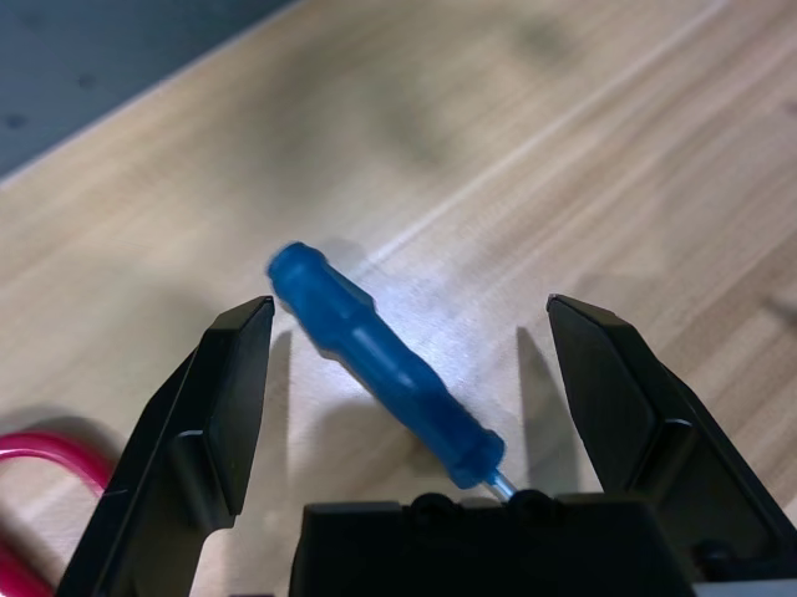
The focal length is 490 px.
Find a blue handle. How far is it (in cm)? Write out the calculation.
Pixel: (336, 311)
Edge pixels: (277, 255), (496, 474)
Apparent size = √((496 − 277)² + (474 − 255)²) = 310 px
True size ≈ 9.3 cm
Depth = focal length × true size / apparent size = 490 × 9.3 / 310 = 14.7 cm
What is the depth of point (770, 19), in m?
0.197
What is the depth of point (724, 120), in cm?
18.7
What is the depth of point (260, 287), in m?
0.163
